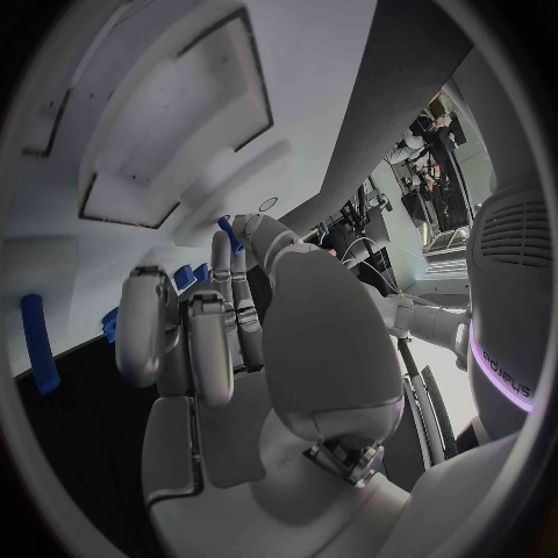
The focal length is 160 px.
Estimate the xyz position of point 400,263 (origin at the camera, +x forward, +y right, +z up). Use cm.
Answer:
(239.6, 236.1, 23.1)

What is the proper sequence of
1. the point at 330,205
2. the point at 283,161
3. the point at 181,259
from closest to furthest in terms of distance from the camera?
1. the point at 283,161
2. the point at 181,259
3. the point at 330,205

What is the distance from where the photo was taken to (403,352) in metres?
0.52

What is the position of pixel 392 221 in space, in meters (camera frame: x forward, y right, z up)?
(2.290, 2.109, 0.826)

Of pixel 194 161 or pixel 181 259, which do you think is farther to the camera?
pixel 181 259

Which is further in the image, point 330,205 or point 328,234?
point 328,234

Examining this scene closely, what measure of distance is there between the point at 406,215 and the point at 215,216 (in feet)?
10.98

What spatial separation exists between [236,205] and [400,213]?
10.690 feet

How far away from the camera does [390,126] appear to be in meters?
0.13

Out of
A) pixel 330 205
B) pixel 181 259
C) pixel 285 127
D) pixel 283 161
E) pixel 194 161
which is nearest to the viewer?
pixel 194 161

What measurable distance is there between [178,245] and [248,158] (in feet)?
0.27

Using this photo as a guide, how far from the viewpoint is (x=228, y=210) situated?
12.3cm

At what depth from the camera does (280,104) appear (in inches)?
2.45

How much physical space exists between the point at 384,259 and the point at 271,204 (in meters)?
3.21

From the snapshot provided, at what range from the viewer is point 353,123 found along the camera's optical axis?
112 mm

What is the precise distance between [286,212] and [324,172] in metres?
0.08

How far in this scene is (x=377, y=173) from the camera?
2.17m

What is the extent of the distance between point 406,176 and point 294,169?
10.738 ft

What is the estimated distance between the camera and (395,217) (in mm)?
2263

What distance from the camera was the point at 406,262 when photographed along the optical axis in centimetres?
236.4

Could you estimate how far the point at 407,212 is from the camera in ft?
7.16

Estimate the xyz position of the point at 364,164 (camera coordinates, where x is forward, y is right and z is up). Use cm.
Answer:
(23.5, 16.6, 17.1)
